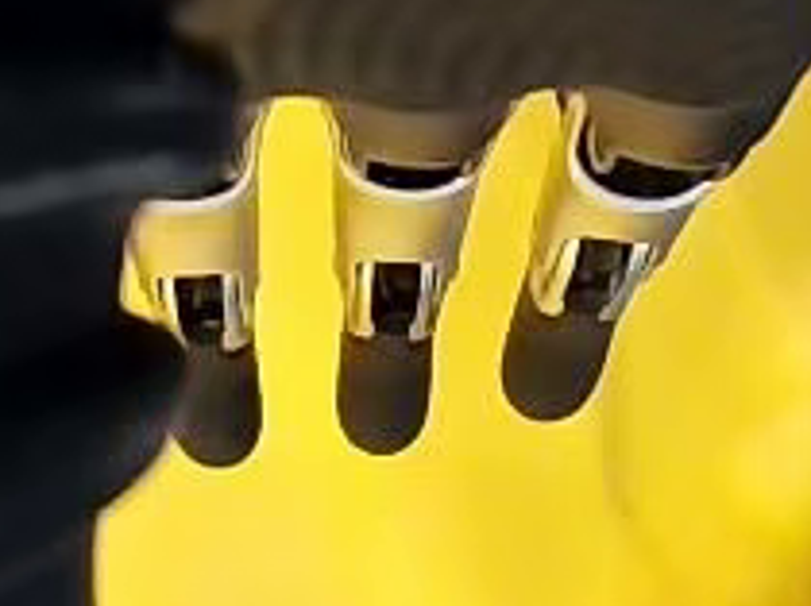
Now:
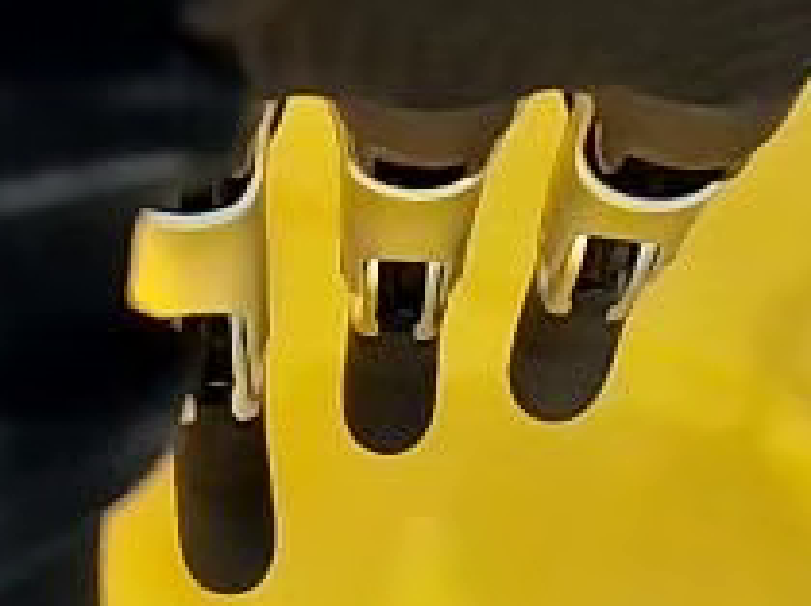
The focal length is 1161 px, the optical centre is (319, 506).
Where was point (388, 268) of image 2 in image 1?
on the gripper
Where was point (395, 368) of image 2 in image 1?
on the gripper
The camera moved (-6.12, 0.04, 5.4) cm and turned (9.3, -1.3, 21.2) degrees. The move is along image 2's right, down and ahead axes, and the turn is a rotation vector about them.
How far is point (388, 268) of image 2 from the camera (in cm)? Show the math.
Same point in image 1: it moves with the camera, so can't triangulate
Depth by eye: about 14.4 cm
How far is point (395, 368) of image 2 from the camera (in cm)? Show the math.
Same point in image 1: it moves with the camera, so can't triangulate
Depth by eye: about 15.9 cm
